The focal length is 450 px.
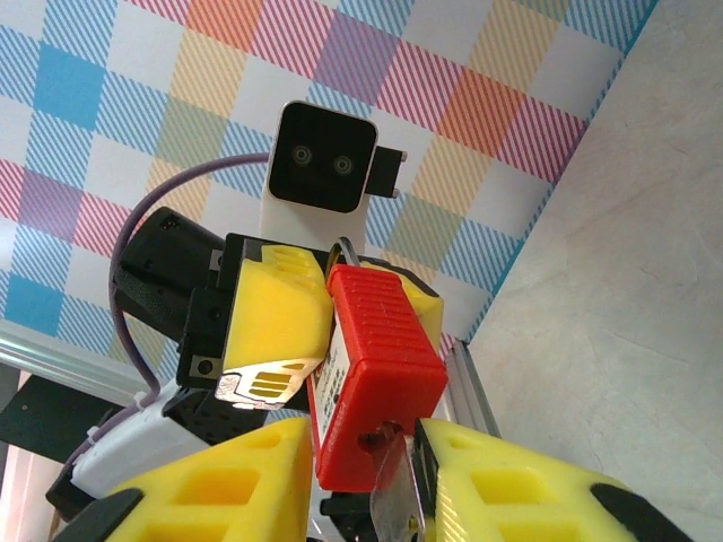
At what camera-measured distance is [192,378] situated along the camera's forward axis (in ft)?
0.607

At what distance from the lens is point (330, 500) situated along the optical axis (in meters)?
0.362

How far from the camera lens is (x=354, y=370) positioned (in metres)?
0.089

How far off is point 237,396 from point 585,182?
1.528ft

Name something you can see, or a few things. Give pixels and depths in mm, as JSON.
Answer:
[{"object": "key", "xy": [392, 492], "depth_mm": 89}]

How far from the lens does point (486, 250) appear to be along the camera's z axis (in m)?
0.635

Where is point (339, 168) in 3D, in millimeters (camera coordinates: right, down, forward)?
(-7, -45, 191)

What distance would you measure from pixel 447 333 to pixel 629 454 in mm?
394

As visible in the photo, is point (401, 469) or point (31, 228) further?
point (31, 228)

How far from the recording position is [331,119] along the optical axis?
182 mm

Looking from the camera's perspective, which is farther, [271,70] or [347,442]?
[271,70]

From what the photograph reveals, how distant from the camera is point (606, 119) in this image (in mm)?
495

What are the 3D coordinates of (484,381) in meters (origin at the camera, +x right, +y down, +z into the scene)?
(0.156, 0.133, 0.541)

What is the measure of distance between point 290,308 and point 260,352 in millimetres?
15

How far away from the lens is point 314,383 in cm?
12.2

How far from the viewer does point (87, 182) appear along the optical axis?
636 mm

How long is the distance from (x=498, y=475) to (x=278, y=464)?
0.035 meters

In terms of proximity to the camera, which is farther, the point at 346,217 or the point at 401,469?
the point at 346,217
